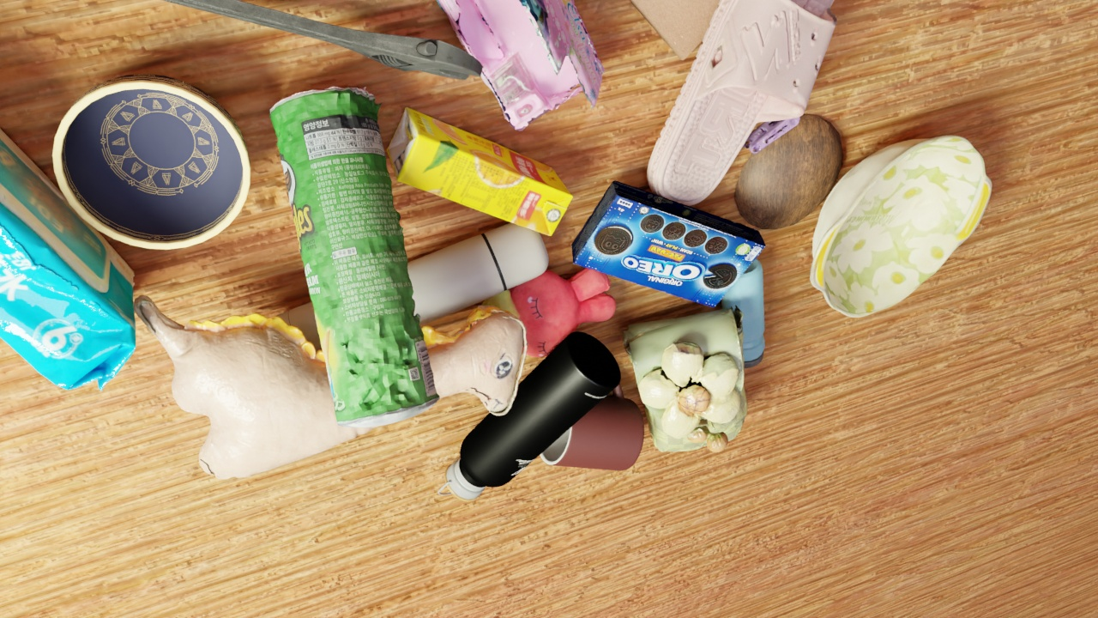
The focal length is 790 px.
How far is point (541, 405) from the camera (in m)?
0.707
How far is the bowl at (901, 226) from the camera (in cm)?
74.8
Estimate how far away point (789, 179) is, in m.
0.709
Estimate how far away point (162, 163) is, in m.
0.491
